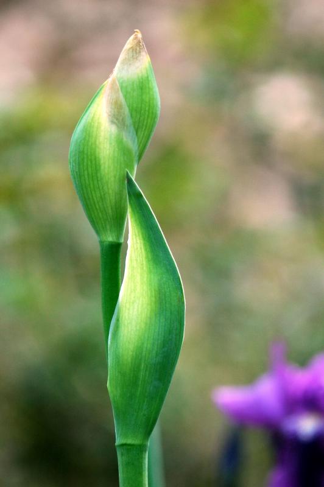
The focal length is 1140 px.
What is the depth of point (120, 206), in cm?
26.6
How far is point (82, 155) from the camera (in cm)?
26.1
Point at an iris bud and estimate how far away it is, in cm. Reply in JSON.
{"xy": [115, 140], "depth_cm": 26.2}
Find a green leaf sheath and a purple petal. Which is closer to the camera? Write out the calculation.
Green leaf sheath: at (145, 325), depth ≈ 25.8 cm
Purple petal: at (253, 402), depth ≈ 41.2 cm
Compare the depths: 25.8 < 41.2
Closer to the camera: green leaf sheath
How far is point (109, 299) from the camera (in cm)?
25.9
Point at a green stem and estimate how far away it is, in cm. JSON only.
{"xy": [110, 282], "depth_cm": 25.8}
